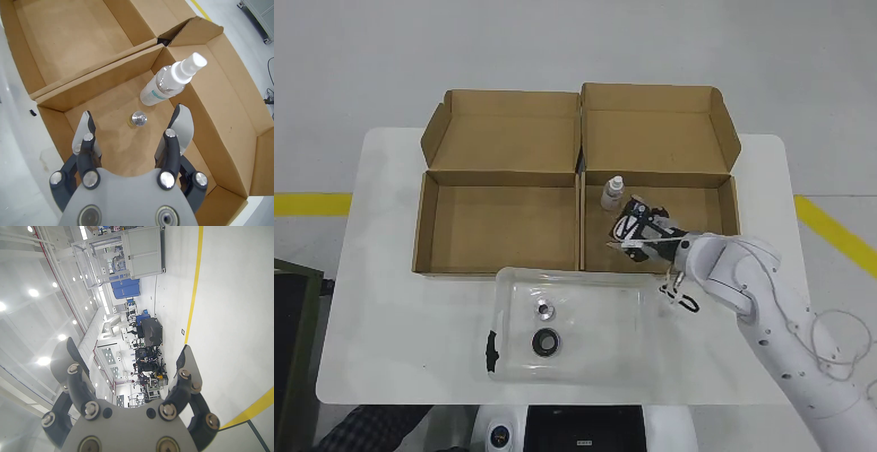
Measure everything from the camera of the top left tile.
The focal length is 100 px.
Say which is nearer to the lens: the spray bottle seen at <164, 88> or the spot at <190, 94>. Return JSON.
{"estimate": "spray bottle seen at <164, 88>"}
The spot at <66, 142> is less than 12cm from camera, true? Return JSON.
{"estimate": false}
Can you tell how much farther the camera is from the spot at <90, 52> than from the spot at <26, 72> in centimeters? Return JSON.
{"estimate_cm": 6.7}
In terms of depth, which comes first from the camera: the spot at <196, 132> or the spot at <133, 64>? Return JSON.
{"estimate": "spot at <133, 64>"}
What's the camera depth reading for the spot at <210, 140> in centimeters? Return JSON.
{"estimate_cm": 18.2}
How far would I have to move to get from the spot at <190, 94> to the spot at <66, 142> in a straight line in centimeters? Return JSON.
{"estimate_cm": 21.5}
